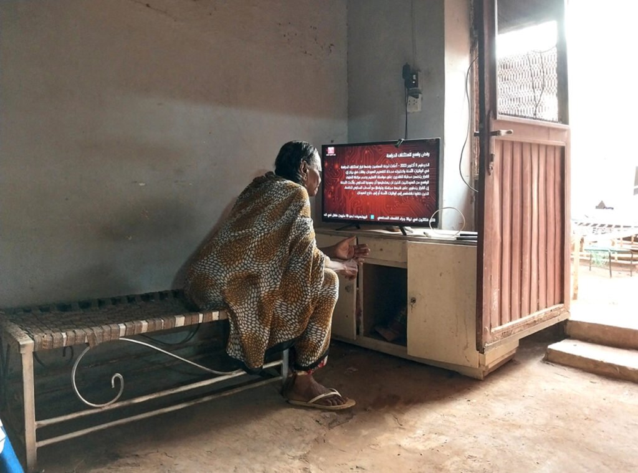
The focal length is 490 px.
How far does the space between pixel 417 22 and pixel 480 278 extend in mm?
1748

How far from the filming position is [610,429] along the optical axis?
192 centimetres

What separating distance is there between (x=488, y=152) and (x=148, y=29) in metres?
1.76

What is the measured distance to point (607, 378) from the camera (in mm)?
2395

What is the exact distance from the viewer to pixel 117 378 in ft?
7.91

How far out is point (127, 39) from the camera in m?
2.40

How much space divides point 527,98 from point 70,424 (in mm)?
2756

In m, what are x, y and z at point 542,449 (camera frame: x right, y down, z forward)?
(0.81, 0.77, 1.77)

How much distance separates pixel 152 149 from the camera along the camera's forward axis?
98.8 inches

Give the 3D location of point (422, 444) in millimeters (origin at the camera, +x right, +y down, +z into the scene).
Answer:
(384, 770, 1822)

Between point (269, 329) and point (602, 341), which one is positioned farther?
point (602, 341)

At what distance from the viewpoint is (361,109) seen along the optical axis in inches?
135

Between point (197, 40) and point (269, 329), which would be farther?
point (197, 40)

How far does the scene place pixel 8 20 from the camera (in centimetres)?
207

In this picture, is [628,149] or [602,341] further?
[628,149]

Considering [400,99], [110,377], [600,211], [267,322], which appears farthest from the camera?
[600,211]

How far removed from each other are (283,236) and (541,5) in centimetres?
202

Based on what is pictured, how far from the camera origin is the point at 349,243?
7.86ft

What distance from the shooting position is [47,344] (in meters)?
1.63

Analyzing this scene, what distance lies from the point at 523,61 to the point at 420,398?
6.58 ft

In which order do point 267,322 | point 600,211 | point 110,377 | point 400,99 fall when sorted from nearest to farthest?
point 267,322 < point 110,377 < point 400,99 < point 600,211

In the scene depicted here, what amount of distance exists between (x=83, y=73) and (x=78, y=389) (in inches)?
57.7

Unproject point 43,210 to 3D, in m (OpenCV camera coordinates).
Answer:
(-1.23, -0.12, 2.20)
